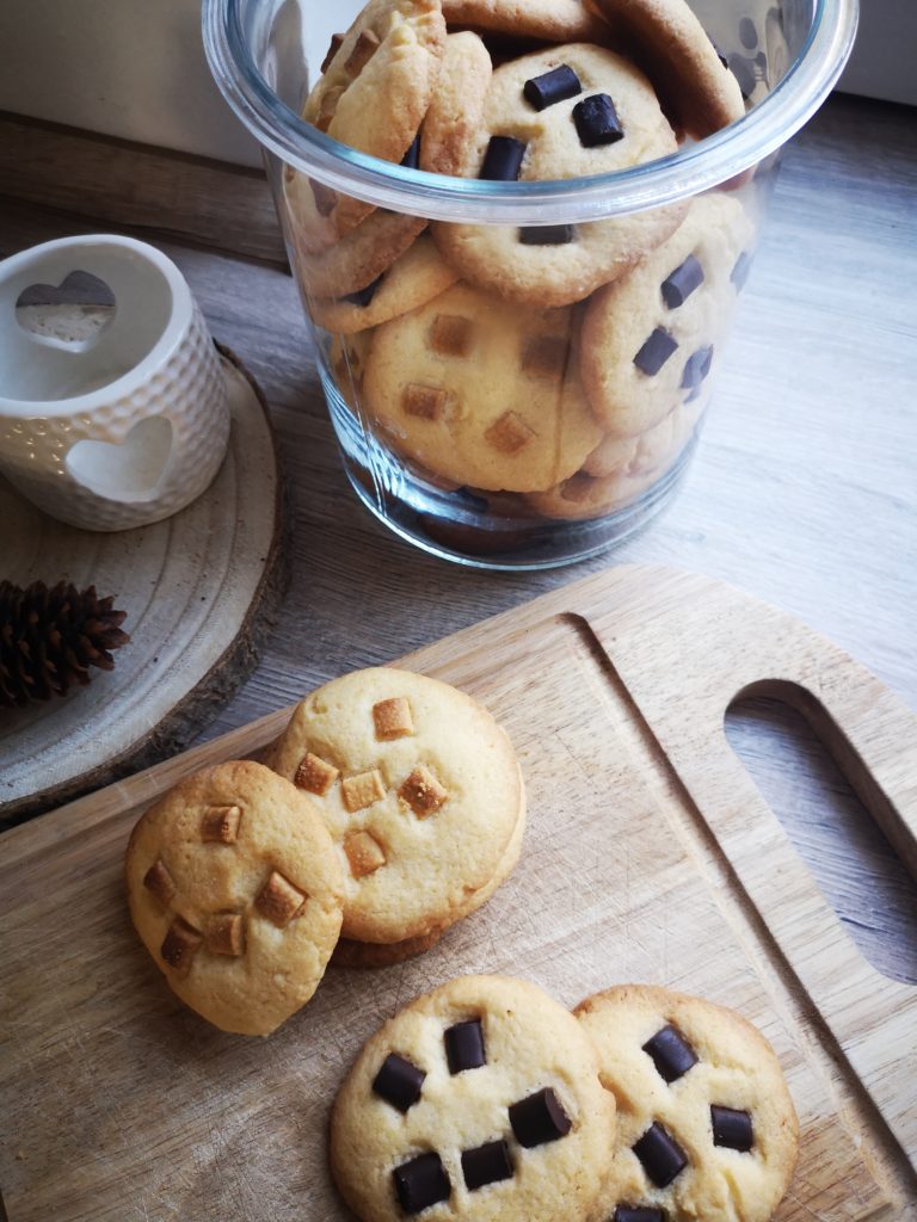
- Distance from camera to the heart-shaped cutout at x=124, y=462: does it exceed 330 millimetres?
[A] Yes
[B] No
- A
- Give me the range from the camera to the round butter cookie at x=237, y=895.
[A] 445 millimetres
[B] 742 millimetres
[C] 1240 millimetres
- A
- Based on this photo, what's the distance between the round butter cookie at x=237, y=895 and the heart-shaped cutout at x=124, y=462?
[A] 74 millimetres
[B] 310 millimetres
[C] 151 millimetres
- C
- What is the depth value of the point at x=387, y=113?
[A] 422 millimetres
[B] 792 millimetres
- A
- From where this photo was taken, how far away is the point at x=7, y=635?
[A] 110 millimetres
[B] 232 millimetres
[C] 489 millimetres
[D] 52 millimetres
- C
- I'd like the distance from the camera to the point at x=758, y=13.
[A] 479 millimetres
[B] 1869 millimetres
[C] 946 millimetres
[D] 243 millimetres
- A
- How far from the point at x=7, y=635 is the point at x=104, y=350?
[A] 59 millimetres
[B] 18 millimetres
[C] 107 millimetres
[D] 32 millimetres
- C
